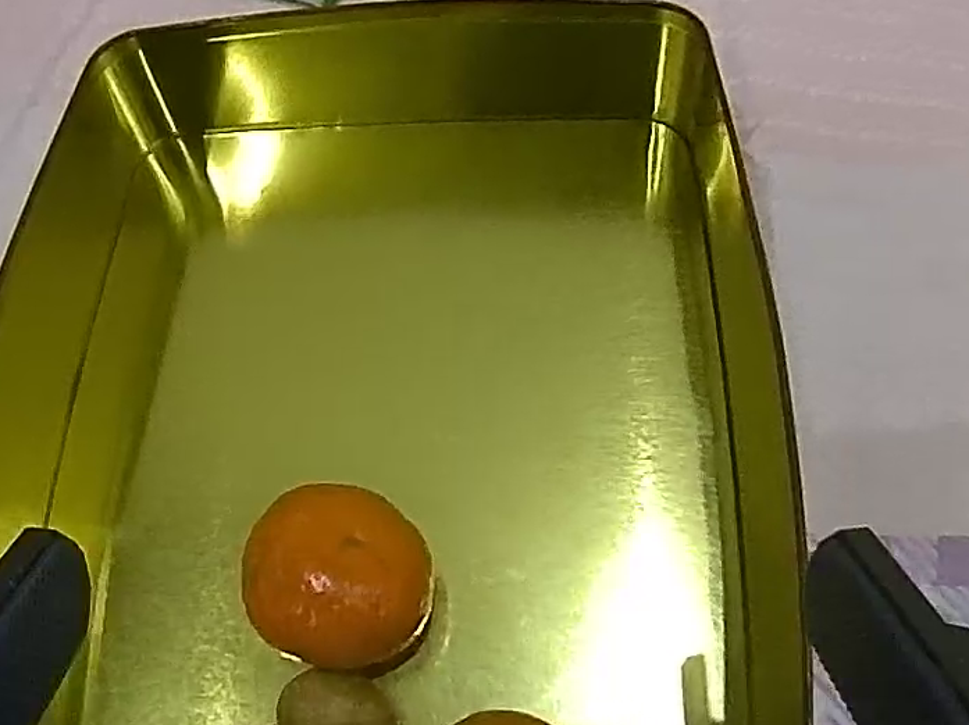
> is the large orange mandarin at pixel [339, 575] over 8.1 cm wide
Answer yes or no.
no
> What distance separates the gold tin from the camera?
Approximately 23.7 cm.
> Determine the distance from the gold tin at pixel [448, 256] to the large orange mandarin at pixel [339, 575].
Just about 10.3 cm.
